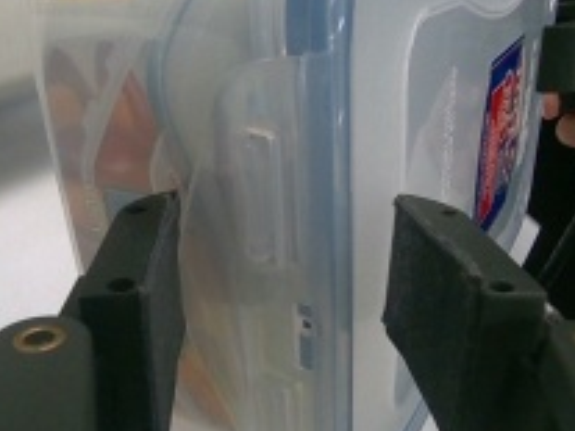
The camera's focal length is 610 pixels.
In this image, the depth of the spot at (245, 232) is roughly 11.9 centimeters.
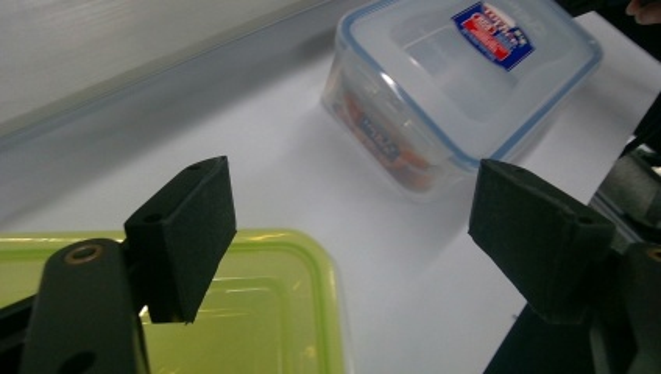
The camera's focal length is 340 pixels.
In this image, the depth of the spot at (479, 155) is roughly 18.3 centimeters.
